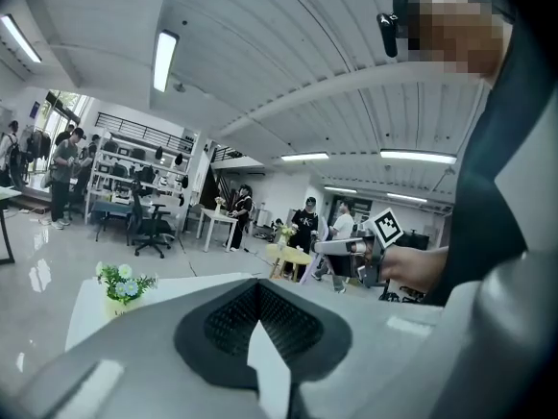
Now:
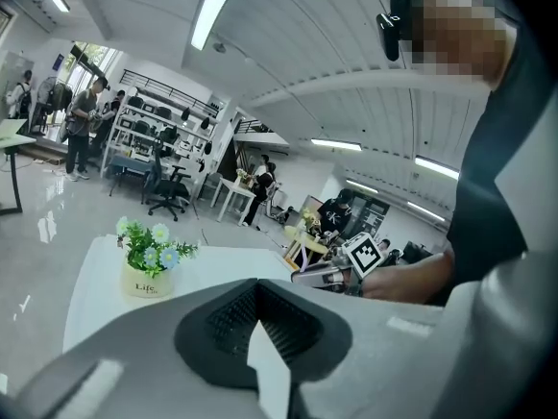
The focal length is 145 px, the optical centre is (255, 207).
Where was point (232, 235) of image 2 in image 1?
[221, 262]
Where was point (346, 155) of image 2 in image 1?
[318, 164]
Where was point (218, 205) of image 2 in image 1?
[203, 235]
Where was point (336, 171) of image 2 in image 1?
[313, 180]
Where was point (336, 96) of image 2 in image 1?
[294, 113]
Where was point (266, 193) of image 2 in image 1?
[248, 216]
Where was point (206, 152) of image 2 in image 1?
[184, 186]
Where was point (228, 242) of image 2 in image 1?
[217, 271]
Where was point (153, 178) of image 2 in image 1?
[135, 219]
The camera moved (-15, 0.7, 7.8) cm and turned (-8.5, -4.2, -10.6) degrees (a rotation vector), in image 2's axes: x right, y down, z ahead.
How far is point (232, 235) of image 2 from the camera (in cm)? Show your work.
Match in image 1: (221, 262)
Lens distortion: small
With the camera's turn undone = (221, 262) rotated by (8.5, 4.2, 10.6) degrees = (226, 232)
Disparity in x = 226 - 232 = -6 px, too small to triangulate
Depth: about 252.0 cm
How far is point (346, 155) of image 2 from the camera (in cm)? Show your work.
Match in image 1: (318, 164)
Lens distortion: too large to triangulate
Depth: about 353.2 cm
